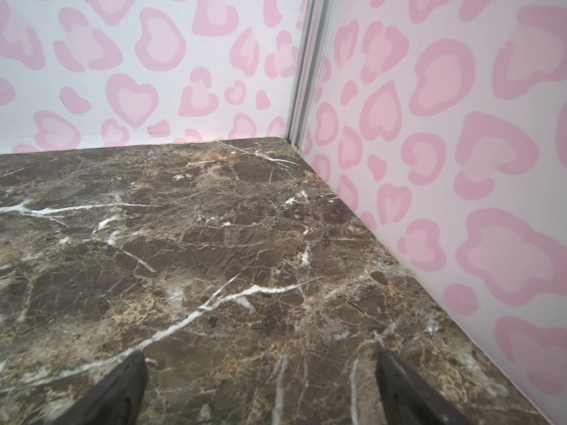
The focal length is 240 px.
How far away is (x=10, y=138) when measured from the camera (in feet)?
1.012

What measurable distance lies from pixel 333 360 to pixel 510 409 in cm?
13.0

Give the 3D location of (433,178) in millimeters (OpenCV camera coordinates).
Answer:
(174, -37, 300)

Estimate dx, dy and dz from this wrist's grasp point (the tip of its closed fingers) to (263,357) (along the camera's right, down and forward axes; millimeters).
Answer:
(-12, 52, 87)

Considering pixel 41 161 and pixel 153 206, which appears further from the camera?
pixel 41 161

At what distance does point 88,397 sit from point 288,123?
0.491m

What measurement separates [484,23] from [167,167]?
0.380m

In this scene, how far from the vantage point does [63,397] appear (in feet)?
0.447

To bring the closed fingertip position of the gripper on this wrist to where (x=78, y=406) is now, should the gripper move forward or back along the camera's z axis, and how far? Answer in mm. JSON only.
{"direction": "back", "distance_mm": 34}

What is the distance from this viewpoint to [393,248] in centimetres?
35.6

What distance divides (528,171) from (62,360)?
1.294ft

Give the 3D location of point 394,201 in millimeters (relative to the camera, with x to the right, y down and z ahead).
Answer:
(150, -14, 346)

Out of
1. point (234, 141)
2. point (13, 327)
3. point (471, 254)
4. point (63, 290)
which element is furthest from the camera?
point (234, 141)

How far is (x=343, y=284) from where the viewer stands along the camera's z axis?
247 millimetres

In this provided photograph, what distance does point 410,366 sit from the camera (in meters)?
0.200

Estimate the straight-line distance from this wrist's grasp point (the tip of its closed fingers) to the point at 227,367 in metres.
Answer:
0.100

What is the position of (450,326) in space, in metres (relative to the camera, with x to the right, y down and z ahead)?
(0.152, 0.098, 0.237)

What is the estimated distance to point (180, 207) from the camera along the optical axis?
0.281 meters

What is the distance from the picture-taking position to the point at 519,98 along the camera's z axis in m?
0.227

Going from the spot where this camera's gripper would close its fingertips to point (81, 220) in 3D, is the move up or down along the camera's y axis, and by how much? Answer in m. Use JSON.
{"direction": "up", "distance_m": 0.043}

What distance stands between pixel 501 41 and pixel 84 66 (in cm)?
47.7

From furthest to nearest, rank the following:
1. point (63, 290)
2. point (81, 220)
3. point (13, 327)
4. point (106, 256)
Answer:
1. point (81, 220)
2. point (106, 256)
3. point (63, 290)
4. point (13, 327)

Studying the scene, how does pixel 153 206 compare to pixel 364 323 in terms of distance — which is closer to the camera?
pixel 364 323

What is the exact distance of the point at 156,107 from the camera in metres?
0.378

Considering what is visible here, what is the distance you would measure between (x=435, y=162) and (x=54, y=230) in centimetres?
42.0

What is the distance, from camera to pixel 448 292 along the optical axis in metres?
0.302

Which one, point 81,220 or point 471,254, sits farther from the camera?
point 471,254
